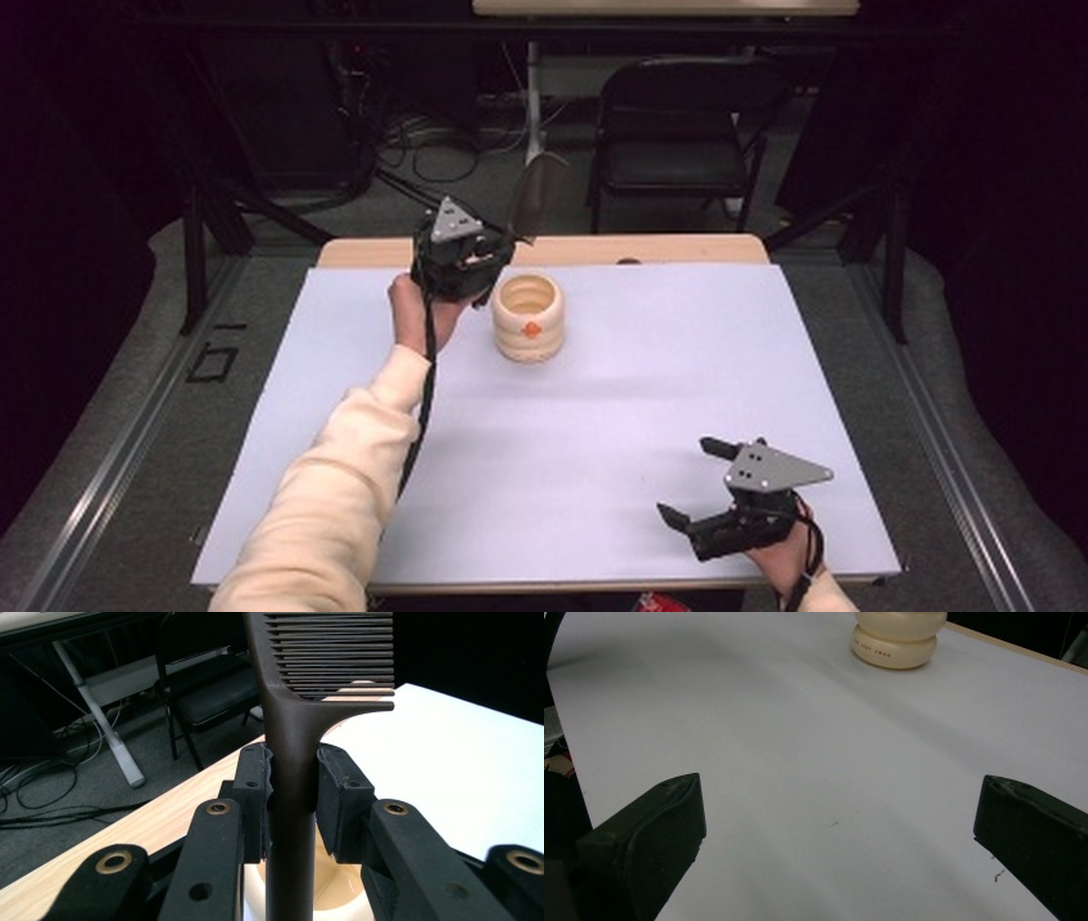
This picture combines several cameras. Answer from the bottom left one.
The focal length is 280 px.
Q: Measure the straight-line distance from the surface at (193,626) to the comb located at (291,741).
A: The distance is about 79.3 centimeters.
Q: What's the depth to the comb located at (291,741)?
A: I'd say 9.8 centimeters.
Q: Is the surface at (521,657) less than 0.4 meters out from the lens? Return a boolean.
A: false
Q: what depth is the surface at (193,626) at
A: The depth is 76.1 centimeters.
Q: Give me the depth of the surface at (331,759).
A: 9.6 centimeters.
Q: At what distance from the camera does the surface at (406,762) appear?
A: Roughly 37.4 centimeters from the viewpoint.
